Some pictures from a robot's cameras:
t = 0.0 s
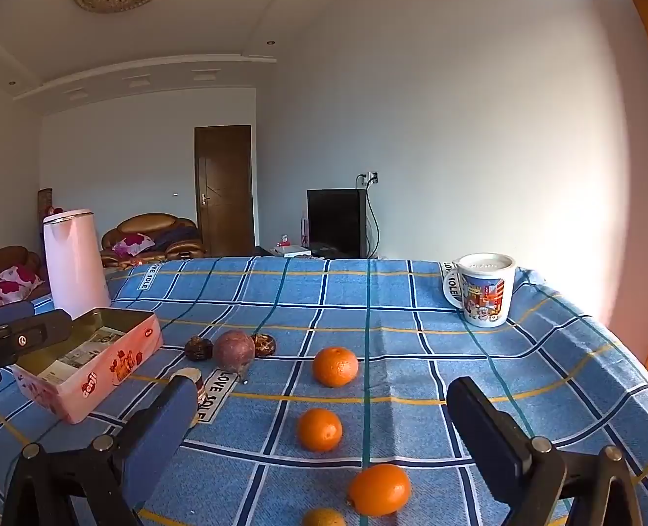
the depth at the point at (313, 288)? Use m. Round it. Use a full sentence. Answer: Along the camera's viewing axis, the point at (313, 288) is 0.5 meters out.
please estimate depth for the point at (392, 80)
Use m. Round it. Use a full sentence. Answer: The point at (392, 80) is at a depth of 1.5 meters.
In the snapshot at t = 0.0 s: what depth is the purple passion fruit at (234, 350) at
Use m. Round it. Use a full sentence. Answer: The purple passion fruit at (234, 350) sits 0.3 meters from the camera.
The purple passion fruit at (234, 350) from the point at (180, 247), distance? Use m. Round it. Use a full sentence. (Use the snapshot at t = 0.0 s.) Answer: Measured point to point, the purple passion fruit at (234, 350) and the point at (180, 247) are 3.4 meters apart.
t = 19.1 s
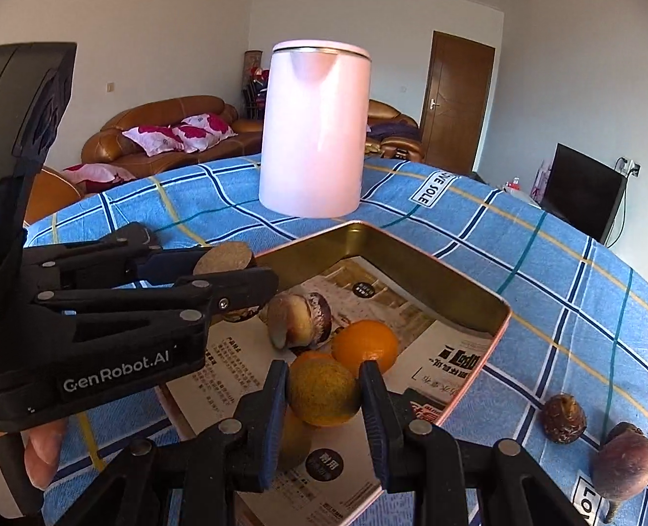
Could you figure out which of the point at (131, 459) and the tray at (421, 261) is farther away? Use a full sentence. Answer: Looking at the point at (131, 459) and the tray at (421, 261), the one further back is the tray at (421, 261).
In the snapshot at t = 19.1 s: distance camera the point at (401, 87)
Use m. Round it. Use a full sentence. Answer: The distance between the camera and the point at (401, 87) comes out to 3.5 meters.
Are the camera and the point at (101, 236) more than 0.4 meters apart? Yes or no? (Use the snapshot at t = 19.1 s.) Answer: no
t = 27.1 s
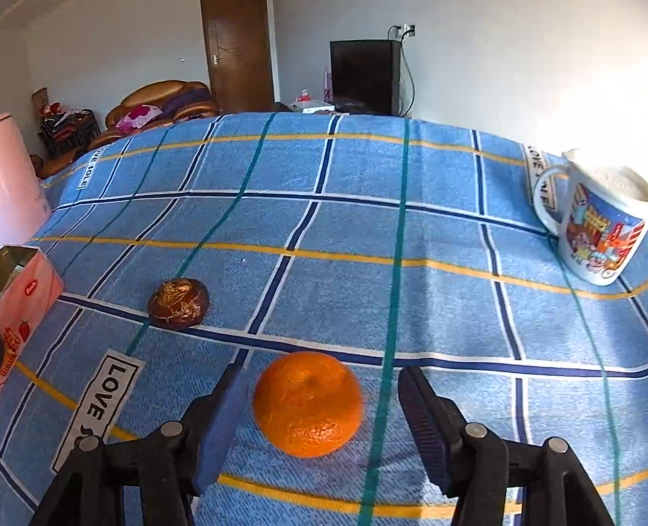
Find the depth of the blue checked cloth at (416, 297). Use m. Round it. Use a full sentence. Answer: The distance between the camera and the blue checked cloth at (416, 297) comes out to 0.2 meters.
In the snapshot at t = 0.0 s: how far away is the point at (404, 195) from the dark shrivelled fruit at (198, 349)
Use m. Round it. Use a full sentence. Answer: From the dark shrivelled fruit at (198, 349) to the point at (404, 195) it is 1.5 meters.
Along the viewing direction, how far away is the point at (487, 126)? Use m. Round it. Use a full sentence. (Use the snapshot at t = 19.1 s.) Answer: The range from the camera to the point at (487, 126) is 3.5 meters.
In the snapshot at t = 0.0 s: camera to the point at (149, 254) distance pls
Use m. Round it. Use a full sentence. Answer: The camera sees the point at (149, 254) at a depth of 3.0 meters.
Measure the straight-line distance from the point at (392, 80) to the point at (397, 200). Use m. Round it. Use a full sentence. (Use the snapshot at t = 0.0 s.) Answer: From the point at (392, 80) to the point at (397, 200) it is 0.8 meters.
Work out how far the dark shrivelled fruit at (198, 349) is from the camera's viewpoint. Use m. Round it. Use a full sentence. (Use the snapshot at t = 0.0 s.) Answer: The dark shrivelled fruit at (198, 349) sits 0.3 meters from the camera.
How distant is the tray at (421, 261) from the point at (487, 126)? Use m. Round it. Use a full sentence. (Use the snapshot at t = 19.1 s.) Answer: The distance of the point at (487, 126) from the tray at (421, 261) is about 4.4 meters.
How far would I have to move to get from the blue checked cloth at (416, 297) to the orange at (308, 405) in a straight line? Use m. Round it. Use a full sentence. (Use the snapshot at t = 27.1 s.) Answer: The orange at (308, 405) lies at a distance from the blue checked cloth at (416, 297) of about 0.1 meters.
